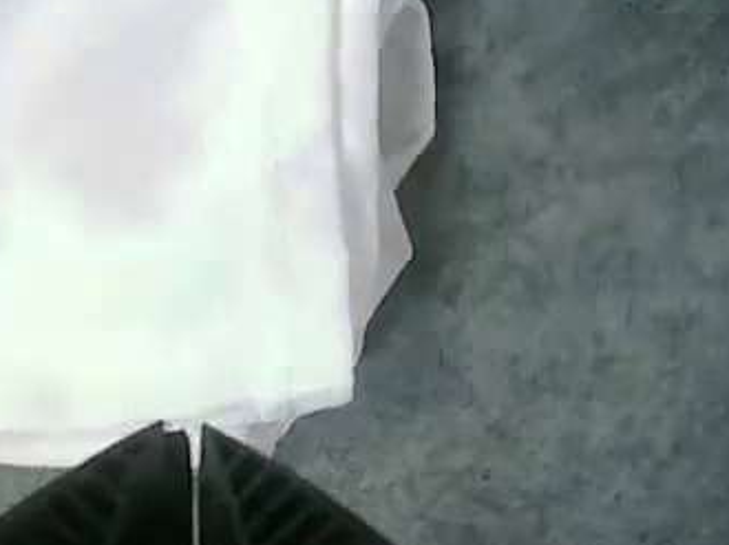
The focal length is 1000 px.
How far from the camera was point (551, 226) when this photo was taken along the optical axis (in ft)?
0.74

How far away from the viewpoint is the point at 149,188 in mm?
213

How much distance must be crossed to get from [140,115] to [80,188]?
2.1cm

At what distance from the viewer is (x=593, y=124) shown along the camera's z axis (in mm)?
220

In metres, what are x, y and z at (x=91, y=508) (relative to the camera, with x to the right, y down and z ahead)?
(-0.030, 0.026, 0.109)

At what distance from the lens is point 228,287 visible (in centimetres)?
21.8

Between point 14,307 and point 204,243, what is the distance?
46mm

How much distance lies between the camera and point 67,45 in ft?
0.67

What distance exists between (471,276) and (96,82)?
0.09m

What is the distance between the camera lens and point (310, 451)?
0.771ft

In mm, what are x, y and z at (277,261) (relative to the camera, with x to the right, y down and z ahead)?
(-18, -2, 213)

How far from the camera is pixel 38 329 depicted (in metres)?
0.22

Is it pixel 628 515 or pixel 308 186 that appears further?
pixel 628 515

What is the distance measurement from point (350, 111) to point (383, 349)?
0.193 ft

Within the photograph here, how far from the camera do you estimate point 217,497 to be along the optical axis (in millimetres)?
117

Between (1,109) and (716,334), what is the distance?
164mm

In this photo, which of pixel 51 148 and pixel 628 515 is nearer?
pixel 51 148

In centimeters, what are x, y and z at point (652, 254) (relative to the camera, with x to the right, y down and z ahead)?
(6.2, -0.4, 22.8)

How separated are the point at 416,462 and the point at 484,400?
0.072ft

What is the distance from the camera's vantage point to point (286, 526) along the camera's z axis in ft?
0.36
